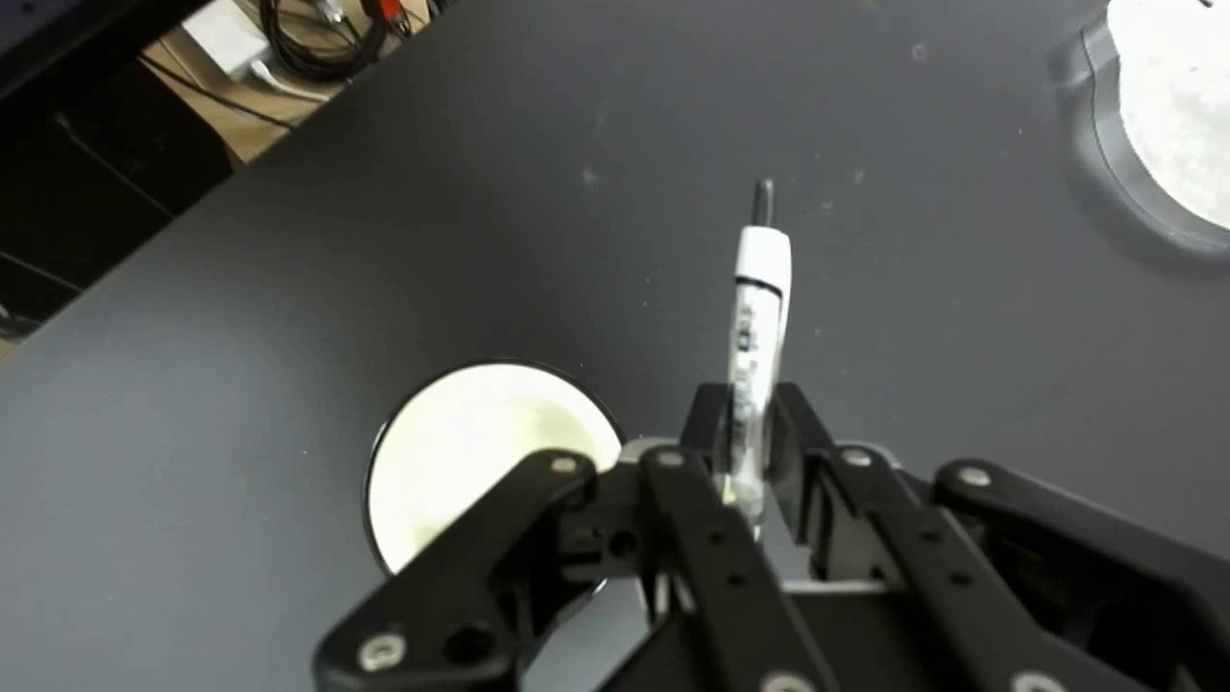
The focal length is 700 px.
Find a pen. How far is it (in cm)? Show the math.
Location: (754, 350)
Edge pixels: (730, 356), (780, 360)
Apparent size = sqrt((780 - 730)^2 + (360 - 356)^2) = 50 px
Real size: about 1.2 cm
Depth = focal length * real size / apparent size = 700 * 1.2 / 50 = 16.8 cm
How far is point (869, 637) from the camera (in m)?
0.09
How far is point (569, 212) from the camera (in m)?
0.36
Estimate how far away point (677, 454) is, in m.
0.13
